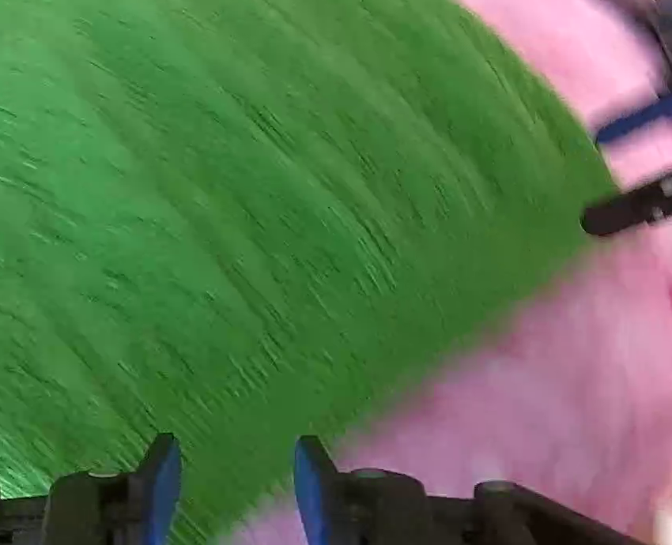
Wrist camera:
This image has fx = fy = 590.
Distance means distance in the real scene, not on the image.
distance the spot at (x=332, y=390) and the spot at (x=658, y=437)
Around 20.2 cm.
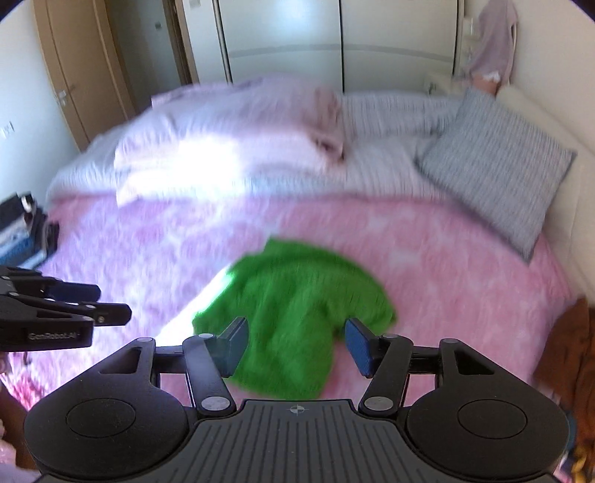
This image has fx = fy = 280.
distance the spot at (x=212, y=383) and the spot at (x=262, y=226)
Around 68.3 cm.
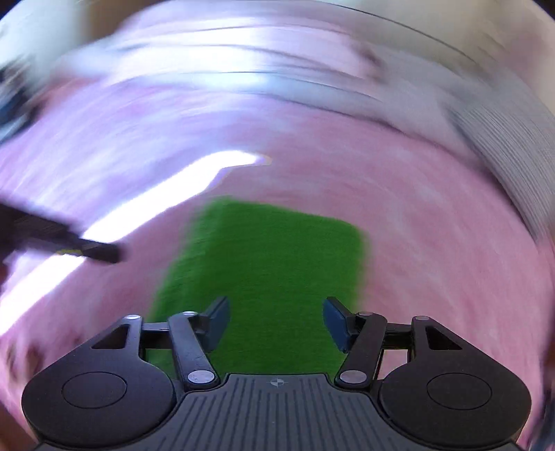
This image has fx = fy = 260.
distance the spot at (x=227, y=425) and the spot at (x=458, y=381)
Around 5.8 cm.
